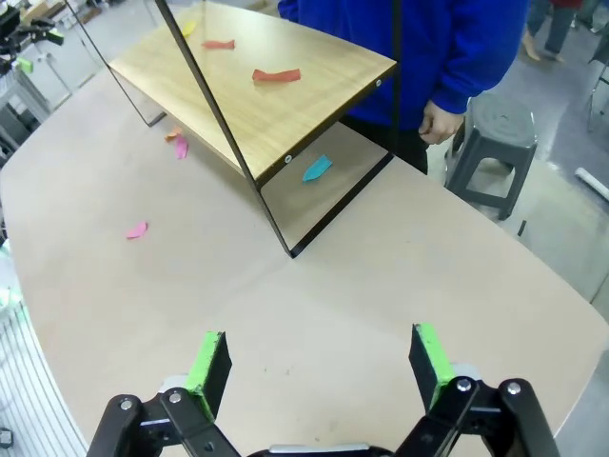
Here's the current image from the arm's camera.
How far is the spot at (149,271) from where the picture was taken? Tell me briefly. Roughly 0.45 meters.
Find the distance between the spot at (25,126) and the spot at (94,82). Tell me briefly. Around 1.85 meters.
What distance separates the spot at (502,172) from the camera? Tell me briefly. About 1.31 meters.
